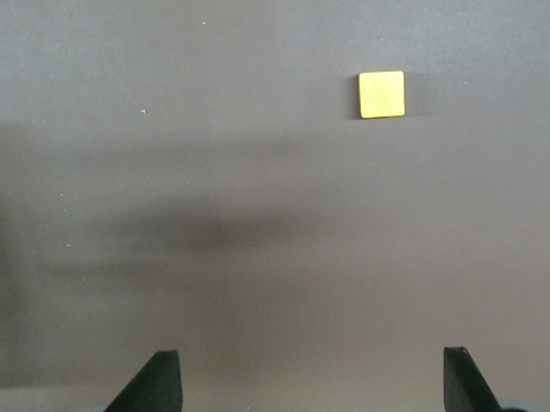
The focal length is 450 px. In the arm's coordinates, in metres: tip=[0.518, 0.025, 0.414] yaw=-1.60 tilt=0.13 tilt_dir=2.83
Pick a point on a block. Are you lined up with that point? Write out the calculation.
Block: pixel (381, 88)
Going straight down, the gripper lands at: (342, 161)
Gap right in the image ≈ 0.046 m
Gap up in the image ≈ 0.091 m
Image right, in the arm's axes = (cos(yaw), sin(yaw)) = (cos(-1.60), sin(-1.60)) = (-0.029, -1.000)
Image up, in the arm's axes = (-sin(yaw), cos(yaw)) = (1.000, -0.029)
Move = gap right * image right + gap up * image up = 0.046 * (-0.029, -1.000) + 0.091 * (1.000, -0.029) = (0.090, -0.049) m
Goal = tip + move = (0.518, 0.025) + (0.090, -0.049) = (0.608, -0.024) m
Distance to move = sqrt(0.090^2 + (-0.049)^2) = 0.102 m
Lined up (within 0.02 m)? 0.102 >= 0.02, so no
